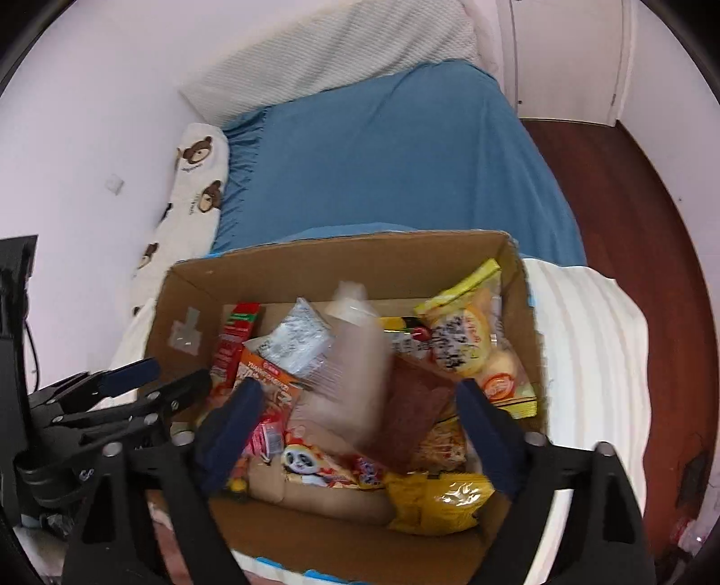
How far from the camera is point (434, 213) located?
68.1 cm

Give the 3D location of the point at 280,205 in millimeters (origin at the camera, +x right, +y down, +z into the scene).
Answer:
(-273, -345, 895)

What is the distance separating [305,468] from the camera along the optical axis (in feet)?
0.702

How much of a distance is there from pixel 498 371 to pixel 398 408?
3.10 inches

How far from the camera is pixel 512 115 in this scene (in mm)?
698

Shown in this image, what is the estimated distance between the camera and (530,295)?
0.156 m

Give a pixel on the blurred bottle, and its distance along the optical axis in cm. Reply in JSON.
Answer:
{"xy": [356, 359], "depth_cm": 22.0}

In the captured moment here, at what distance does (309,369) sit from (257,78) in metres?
1.517

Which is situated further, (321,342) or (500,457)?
(321,342)

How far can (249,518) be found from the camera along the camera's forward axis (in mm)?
194

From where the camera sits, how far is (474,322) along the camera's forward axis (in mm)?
185

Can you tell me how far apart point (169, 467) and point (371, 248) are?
189mm

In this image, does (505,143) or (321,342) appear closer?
(321,342)

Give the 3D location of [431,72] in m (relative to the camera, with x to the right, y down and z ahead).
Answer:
(0.325, -1.040, 0.882)

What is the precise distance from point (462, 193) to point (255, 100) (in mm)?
1254

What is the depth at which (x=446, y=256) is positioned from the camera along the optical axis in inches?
8.20

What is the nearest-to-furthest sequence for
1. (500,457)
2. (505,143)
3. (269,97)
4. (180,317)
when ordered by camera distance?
1. (500,457)
2. (180,317)
3. (505,143)
4. (269,97)

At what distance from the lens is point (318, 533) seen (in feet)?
0.604
